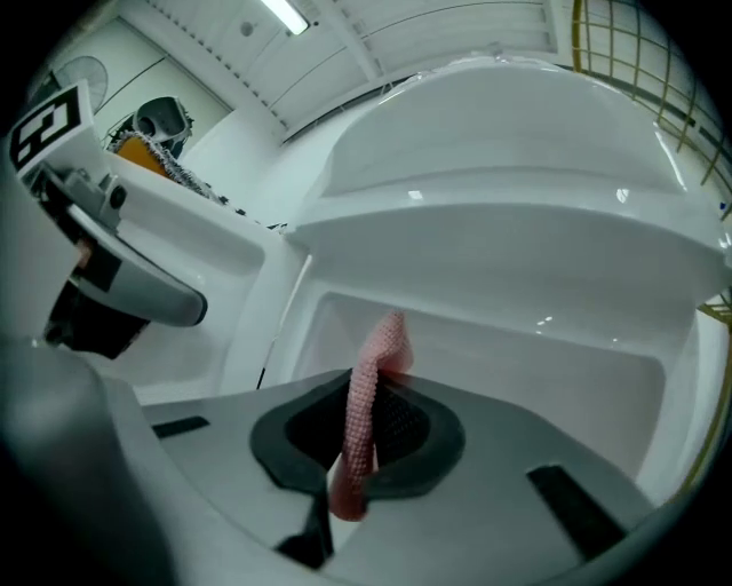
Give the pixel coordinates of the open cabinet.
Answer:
(516,385)

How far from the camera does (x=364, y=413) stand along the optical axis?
0.079 metres

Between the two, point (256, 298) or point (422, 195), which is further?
point (256, 298)

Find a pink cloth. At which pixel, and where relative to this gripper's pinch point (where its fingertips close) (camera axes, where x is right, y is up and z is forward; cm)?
(370, 385), offset (0.9, 0.3, -2.4)

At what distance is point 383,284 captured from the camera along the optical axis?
0.368 ft

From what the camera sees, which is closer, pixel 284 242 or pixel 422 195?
pixel 422 195

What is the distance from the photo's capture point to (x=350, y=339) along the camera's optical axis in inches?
6.62

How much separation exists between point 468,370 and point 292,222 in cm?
25.9

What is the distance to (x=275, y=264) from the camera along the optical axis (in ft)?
0.445

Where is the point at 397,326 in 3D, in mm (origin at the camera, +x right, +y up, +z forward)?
(18, -22, 98)

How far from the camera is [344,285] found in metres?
0.130

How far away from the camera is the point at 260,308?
12.8 cm

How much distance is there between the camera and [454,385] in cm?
19.4

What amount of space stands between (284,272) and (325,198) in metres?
0.071

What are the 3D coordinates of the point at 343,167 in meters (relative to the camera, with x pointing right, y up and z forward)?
(-0.014, 0.073, 0.091)

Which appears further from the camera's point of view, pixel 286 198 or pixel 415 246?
pixel 286 198

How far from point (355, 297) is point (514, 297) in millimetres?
96

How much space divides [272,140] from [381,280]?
342.5cm

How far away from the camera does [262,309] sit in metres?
0.129
